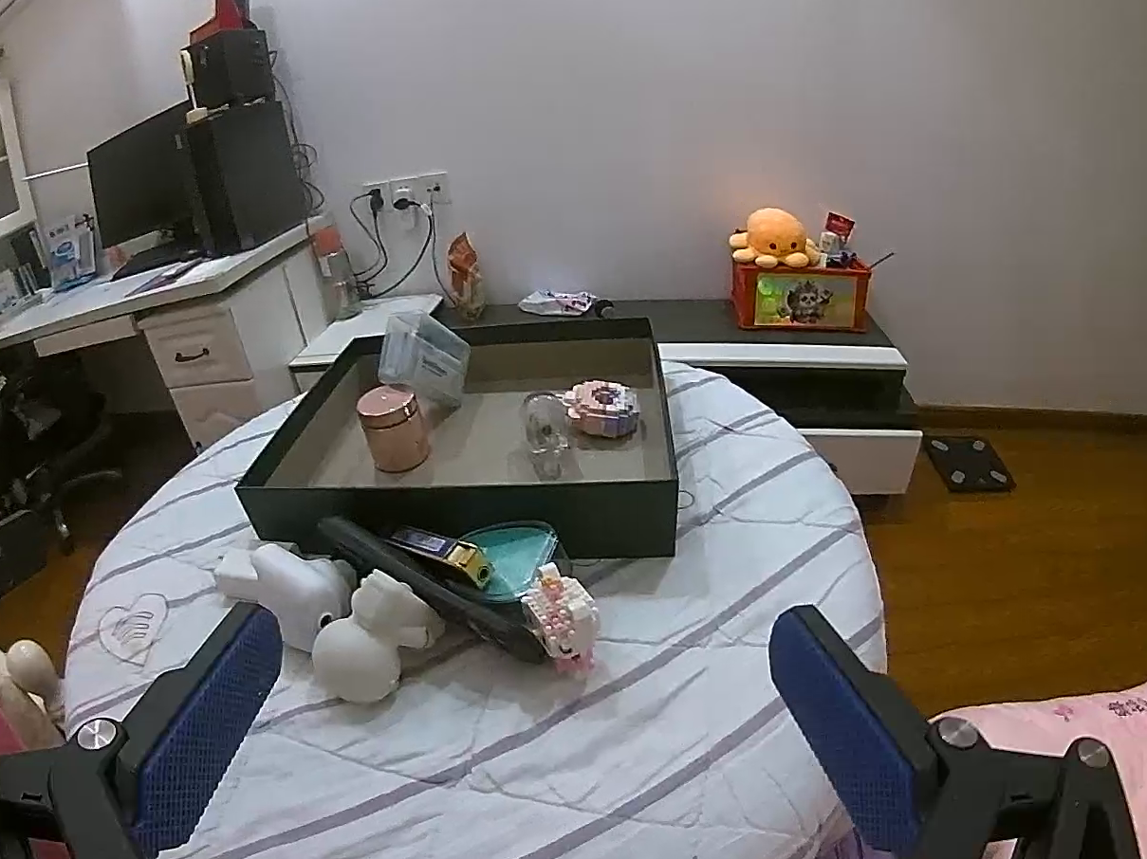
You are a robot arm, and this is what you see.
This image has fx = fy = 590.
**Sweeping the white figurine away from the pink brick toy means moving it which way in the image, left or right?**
Left.

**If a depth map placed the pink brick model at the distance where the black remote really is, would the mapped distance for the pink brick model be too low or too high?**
Too low.

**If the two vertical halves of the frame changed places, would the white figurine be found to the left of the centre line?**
No.

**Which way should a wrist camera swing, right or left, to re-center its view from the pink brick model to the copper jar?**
Left.

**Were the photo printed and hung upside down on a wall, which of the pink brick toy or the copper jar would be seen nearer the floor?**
The copper jar.

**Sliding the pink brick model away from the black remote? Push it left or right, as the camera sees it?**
Right.

